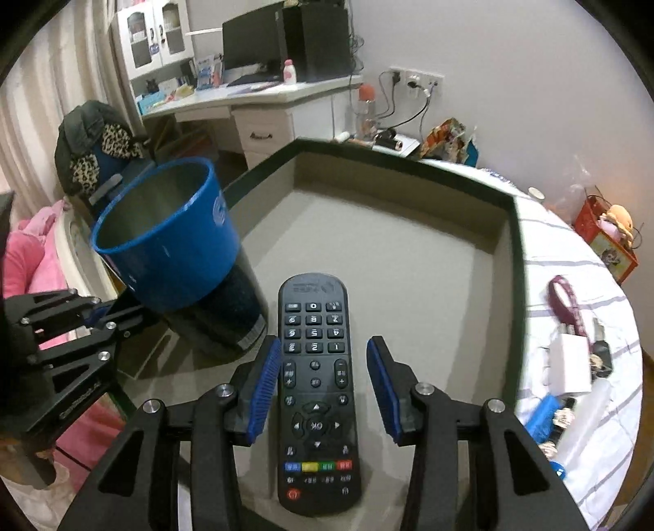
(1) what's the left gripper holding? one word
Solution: Cup
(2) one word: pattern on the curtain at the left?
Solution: Striped
(3) Tell me which of the remote control near (315, 392) and the tray near (409, 252) is more distant from the lens.
Solution: the tray
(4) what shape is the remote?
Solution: It's a long, slim bar with rounded ends.
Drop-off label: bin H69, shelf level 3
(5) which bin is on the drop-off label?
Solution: bin H69
